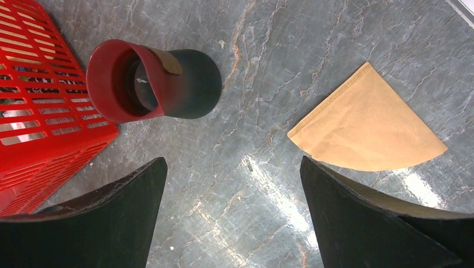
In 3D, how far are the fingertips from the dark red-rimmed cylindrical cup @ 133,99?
around 16.1 cm
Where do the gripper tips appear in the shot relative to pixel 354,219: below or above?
above
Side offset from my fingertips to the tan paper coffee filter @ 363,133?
right 14.1 cm
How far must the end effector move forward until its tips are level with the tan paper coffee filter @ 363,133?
around 8.4 cm
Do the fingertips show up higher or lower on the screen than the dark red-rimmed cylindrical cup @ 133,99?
lower
